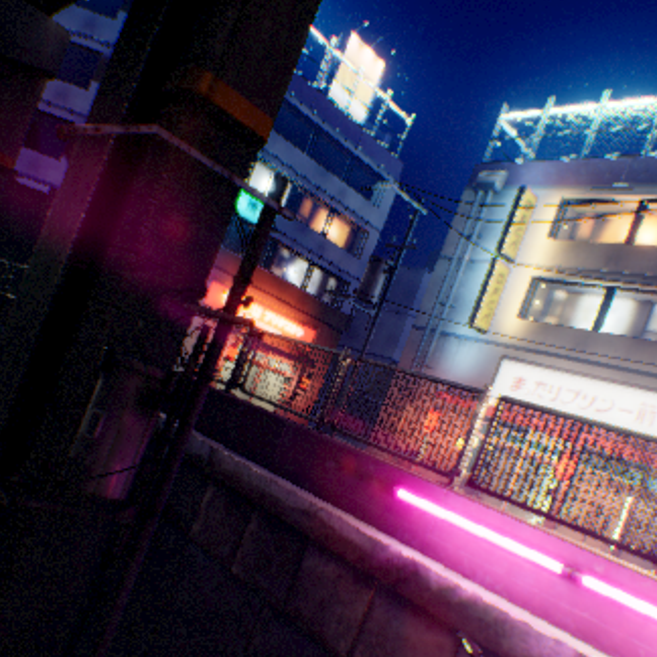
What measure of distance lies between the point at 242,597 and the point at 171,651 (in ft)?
5.53

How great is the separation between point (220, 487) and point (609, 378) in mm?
14828

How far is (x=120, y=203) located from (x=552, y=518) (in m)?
7.14

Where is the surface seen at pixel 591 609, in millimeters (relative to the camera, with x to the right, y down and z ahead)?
(2386, 2562, 5725)

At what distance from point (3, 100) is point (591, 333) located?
19444 mm

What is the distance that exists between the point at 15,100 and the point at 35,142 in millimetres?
7178

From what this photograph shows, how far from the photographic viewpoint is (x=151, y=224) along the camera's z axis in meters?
9.14

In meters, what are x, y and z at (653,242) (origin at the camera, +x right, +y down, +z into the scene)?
(10.63, -2.73, 21.87)

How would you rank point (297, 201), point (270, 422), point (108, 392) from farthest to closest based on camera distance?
1. point (297, 201)
2. point (270, 422)
3. point (108, 392)

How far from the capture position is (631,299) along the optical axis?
21.7m

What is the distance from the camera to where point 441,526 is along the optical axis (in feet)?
23.2

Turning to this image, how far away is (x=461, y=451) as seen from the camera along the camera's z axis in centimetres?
760

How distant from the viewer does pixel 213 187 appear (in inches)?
381

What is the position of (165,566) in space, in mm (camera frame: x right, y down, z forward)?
(-2546, 3721, 9724)

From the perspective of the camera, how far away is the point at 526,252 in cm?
2392

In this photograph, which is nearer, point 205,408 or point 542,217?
point 205,408

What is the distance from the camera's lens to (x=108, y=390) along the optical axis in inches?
287

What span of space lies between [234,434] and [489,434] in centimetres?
429

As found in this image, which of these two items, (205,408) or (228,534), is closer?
(228,534)

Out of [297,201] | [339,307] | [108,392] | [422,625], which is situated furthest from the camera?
[339,307]

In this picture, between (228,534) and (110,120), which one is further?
(110,120)

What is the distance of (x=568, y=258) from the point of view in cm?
2264

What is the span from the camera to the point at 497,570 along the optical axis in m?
6.45
